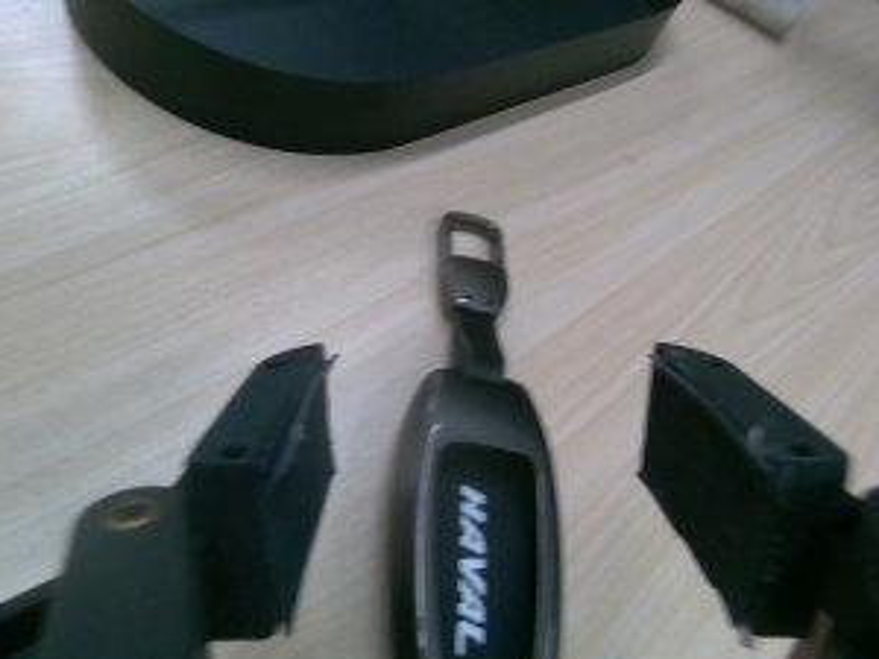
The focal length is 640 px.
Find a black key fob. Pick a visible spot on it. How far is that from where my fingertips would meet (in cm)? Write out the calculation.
Where the fingertips would meet: pixel (482, 394), depth ≈ 11.4 cm
Black key fob: pixel (476, 563), depth ≈ 13.5 cm
Ahead = object depth − fingertip depth = 13.5 − 11.4 = 2.1 cm
Right of the fingertips ≈ 0.1 cm
Down from the fingertips ≈ 3.8 cm
Straight-line distance = √(ahead² + right² + down²) = √(2.1² + 0.1² + 3.8²) = 4.3 cm
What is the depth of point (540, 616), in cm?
13.4
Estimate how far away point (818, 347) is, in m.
0.236
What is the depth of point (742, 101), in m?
0.319
